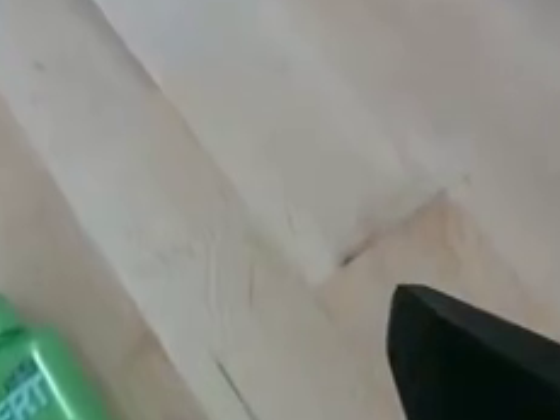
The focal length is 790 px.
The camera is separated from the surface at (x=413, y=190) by 22 centimeters.
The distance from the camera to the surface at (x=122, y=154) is 25 centimeters.
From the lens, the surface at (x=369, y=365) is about 22 centimeters away.
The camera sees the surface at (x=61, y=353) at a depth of 23 centimeters.
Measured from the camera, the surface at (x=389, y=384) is 22 centimeters away.
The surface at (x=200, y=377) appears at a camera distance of 23 centimeters.
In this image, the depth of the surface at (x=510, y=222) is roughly 21 centimeters.
